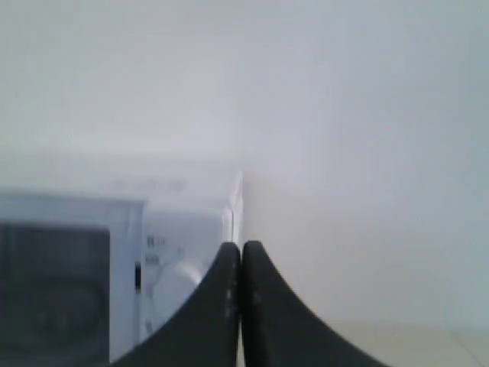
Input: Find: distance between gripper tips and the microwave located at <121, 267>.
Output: about 26.1 centimeters
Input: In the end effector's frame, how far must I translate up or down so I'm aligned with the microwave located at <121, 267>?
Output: down 13.5 centimeters
